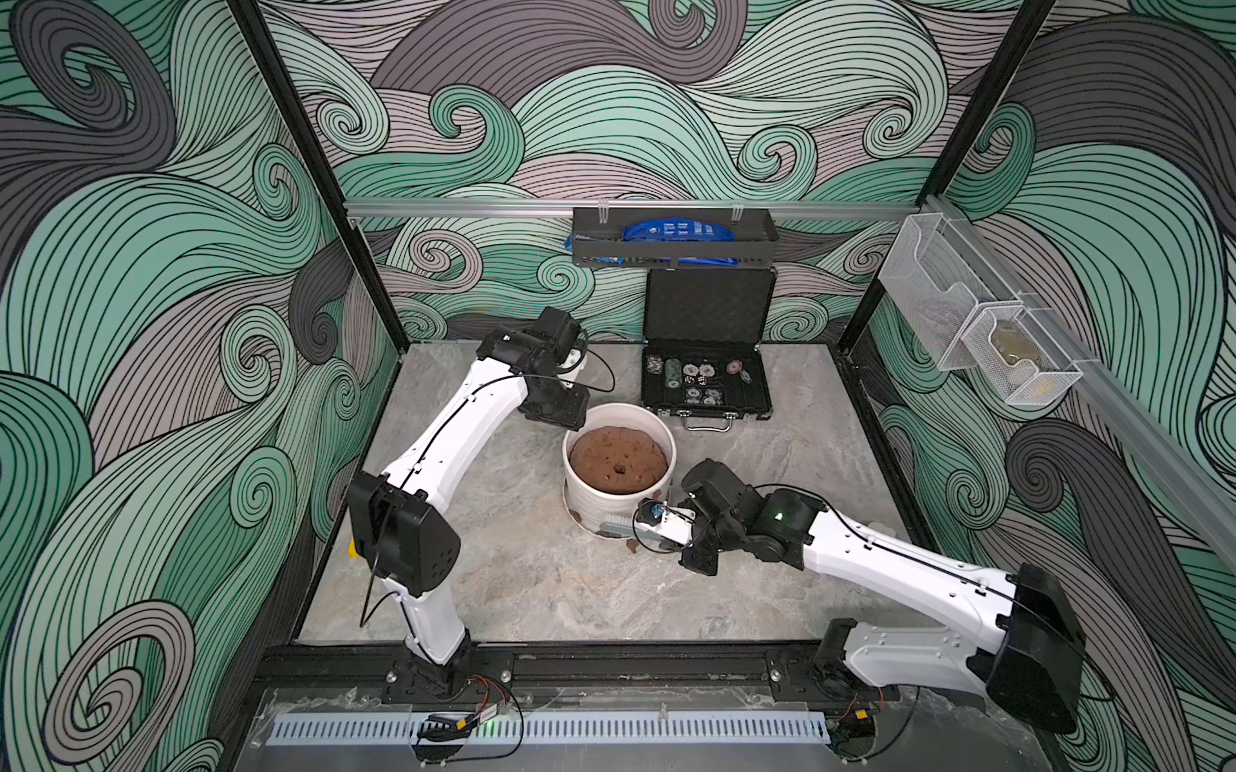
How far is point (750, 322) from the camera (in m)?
1.147
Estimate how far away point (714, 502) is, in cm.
60.4
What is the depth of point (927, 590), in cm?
44.7
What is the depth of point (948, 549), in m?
0.915
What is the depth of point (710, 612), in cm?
81.5
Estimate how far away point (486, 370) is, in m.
0.551
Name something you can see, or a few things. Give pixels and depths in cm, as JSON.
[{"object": "white perforated cable duct", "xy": [788, 724], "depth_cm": 71.3}, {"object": "black poker chip case", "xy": [705, 328], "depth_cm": 116.5}]
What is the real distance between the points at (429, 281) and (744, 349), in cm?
79.3
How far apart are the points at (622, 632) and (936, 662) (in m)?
0.454
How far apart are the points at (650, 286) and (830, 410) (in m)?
0.514
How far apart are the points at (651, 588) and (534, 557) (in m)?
0.223
